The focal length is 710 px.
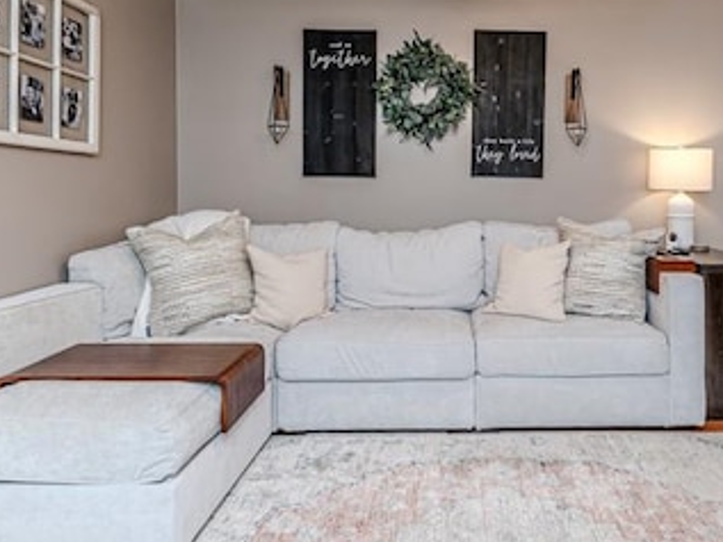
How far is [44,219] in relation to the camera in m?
3.32

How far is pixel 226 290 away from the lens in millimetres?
3674

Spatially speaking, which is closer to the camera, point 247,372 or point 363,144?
point 247,372

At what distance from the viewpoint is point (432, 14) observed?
14.3 ft

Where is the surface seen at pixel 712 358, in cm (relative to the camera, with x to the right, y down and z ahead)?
(176, 44, 341)

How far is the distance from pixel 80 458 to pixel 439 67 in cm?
301

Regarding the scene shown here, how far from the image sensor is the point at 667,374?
3263mm

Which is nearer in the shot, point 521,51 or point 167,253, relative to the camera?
point 167,253

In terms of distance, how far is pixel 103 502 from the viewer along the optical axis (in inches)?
92.3

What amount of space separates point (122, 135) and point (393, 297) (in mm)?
1700

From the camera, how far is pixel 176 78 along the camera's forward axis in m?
4.64

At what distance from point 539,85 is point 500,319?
65.1 inches

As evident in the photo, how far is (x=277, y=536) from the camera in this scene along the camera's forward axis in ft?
8.28

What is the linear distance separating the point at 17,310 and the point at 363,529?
1.47m

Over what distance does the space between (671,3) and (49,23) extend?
3469 mm

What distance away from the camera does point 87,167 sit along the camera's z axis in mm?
3651

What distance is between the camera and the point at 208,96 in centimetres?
466

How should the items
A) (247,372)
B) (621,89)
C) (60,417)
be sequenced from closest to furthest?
(60,417) < (247,372) < (621,89)

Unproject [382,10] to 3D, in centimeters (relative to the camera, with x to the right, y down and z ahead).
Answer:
(14, -166, 439)

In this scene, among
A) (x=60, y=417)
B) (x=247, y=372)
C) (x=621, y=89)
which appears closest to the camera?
(x=60, y=417)

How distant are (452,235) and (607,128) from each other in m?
1.27

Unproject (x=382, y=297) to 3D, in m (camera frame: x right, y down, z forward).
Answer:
(0.13, 0.13, 4.00)
